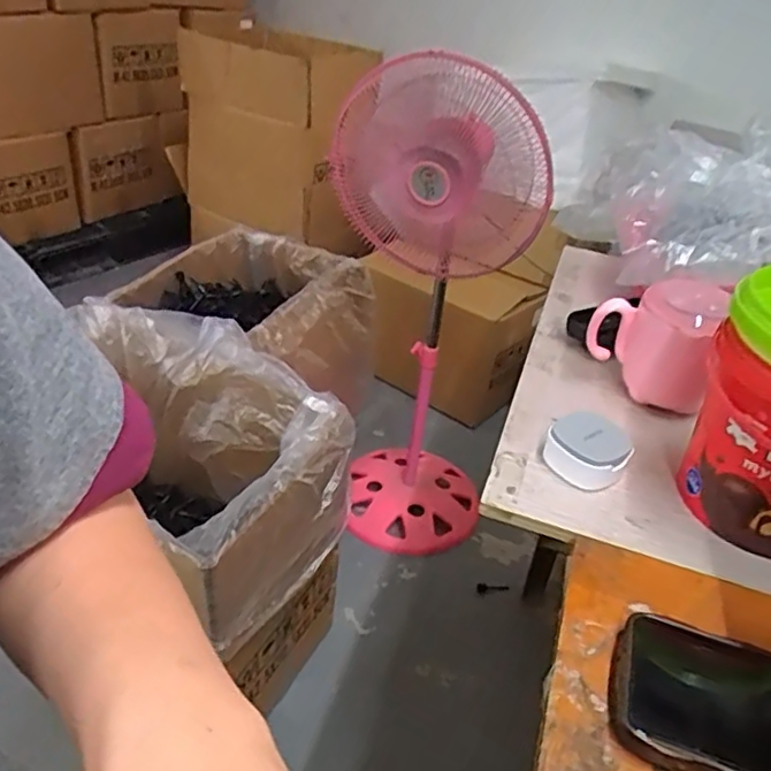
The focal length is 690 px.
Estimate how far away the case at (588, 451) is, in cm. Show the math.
Edges: (547, 430), (624, 470)
True span ≈ 6.2 cm
Apparent span = √((624 - 547)² + (470 - 430)²) = 87 px
Distance = focal length × true span / apparent span = 690 × 6.2 / 87 = 49.2 cm
